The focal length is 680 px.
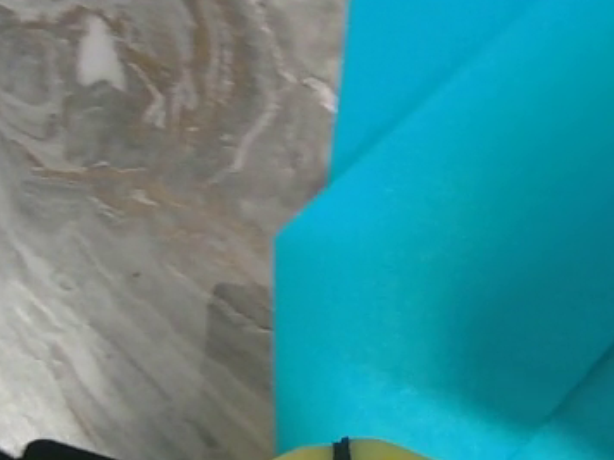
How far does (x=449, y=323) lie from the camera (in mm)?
106

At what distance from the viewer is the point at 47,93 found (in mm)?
191

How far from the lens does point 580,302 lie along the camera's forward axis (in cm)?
9.1

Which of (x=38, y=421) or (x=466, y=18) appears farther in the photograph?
(x=38, y=421)

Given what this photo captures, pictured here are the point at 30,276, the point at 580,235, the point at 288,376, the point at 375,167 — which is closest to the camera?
the point at 580,235

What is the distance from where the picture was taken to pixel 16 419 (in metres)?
0.25

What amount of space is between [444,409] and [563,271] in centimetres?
3.3

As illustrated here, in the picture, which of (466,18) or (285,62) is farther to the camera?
(285,62)

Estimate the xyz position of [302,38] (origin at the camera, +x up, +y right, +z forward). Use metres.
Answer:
(0.035, -0.001, 0.122)

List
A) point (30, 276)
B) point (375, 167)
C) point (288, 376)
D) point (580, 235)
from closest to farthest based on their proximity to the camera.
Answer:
point (580, 235) → point (375, 167) → point (288, 376) → point (30, 276)

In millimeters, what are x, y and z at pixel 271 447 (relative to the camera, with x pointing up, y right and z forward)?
(-48, -8, 149)

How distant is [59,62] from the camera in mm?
184

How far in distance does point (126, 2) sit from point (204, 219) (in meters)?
0.06

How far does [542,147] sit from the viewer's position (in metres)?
0.09

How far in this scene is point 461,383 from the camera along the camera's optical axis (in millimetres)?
107

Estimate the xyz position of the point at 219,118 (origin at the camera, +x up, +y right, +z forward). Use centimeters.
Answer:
(2.3, -1.8, 14.1)

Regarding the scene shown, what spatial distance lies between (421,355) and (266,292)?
0.04 m

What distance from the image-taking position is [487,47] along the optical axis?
9.5cm

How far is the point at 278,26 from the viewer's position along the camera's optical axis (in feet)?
0.41

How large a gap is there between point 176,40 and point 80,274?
0.271ft

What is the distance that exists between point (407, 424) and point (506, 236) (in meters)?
0.04
